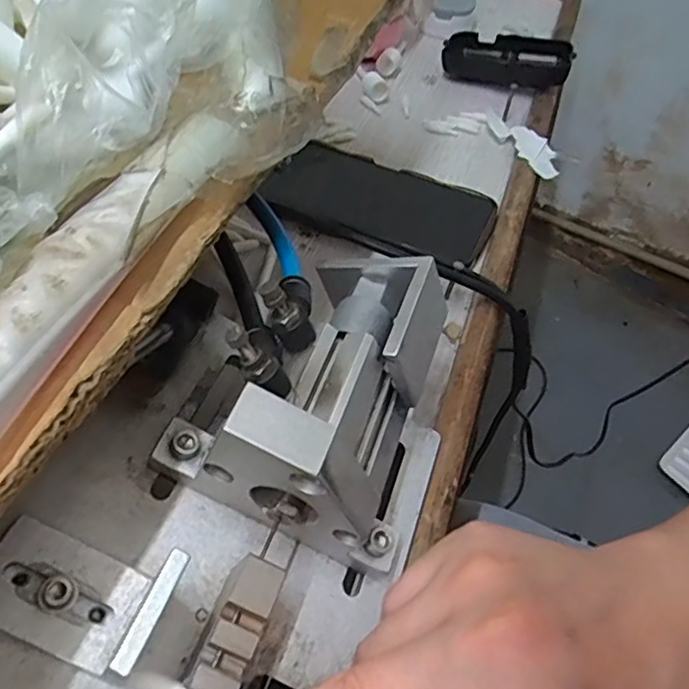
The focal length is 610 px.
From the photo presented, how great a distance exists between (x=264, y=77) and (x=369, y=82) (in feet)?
1.01

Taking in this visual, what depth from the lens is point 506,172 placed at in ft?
1.58

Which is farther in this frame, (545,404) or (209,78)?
(545,404)

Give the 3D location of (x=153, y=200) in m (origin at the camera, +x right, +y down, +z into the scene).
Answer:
(-0.066, -0.050, 0.210)

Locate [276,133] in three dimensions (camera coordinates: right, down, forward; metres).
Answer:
(-0.028, -0.086, 0.248)

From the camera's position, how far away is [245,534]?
255 millimetres

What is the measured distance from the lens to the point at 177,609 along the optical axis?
23.3 cm

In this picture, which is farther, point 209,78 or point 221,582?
point 209,78

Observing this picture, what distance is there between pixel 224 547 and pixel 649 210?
1408 millimetres

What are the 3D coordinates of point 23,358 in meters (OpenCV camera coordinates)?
(-0.088, 0.004, 0.168)

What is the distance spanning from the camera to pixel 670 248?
1398 mm

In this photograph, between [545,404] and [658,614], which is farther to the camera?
[545,404]

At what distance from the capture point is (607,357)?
1376 millimetres

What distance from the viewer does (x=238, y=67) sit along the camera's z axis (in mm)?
260

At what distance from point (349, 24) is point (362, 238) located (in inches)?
4.60

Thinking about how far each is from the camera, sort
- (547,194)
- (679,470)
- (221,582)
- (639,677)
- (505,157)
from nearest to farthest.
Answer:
(639,677) < (221,582) < (505,157) < (679,470) < (547,194)

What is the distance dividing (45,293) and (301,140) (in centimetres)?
12.2

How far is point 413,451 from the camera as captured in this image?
30.6 cm

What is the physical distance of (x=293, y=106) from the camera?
0.26 m

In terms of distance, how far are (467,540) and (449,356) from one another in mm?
187

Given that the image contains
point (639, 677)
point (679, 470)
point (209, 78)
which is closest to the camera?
point (639, 677)

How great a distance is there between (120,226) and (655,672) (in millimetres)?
210

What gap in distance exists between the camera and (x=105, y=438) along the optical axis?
25.3 centimetres
